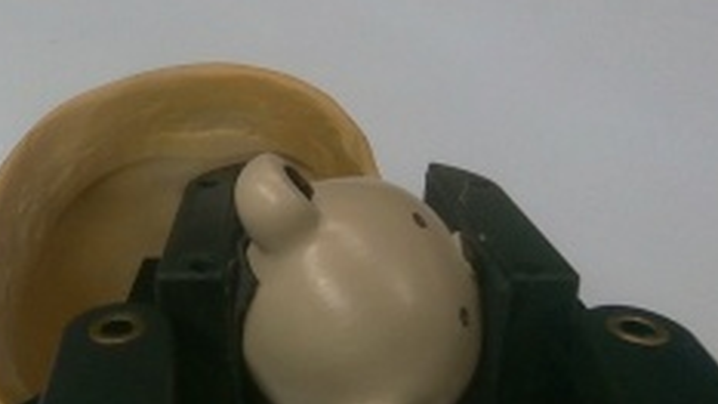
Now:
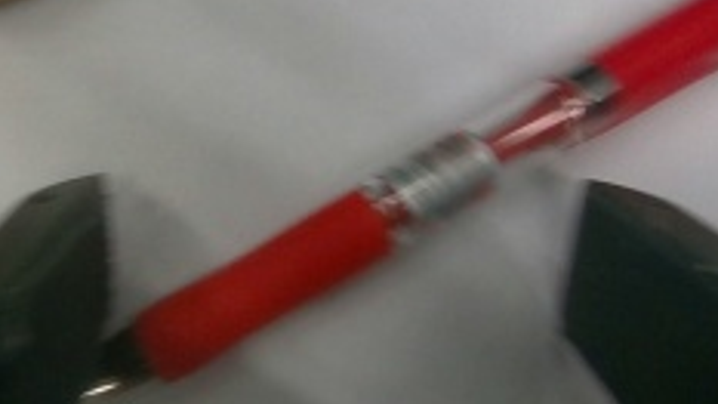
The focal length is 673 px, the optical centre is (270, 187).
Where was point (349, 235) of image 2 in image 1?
out of view
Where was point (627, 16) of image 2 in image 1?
out of view
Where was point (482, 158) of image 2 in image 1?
out of view
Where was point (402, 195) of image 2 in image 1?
out of view
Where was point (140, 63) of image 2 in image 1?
out of view
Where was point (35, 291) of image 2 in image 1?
on the gripper
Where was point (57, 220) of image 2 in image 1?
on the gripper
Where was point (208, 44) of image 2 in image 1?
out of view
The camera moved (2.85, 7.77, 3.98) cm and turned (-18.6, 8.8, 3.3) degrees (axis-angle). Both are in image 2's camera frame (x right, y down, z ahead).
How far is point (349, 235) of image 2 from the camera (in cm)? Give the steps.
Match in image 1: out of view, so can't triangulate
Estimated depth ≈ 9.9 cm
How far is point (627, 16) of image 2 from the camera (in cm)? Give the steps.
Match in image 1: out of view, so can't triangulate
Estimated depth ≈ 12.6 cm
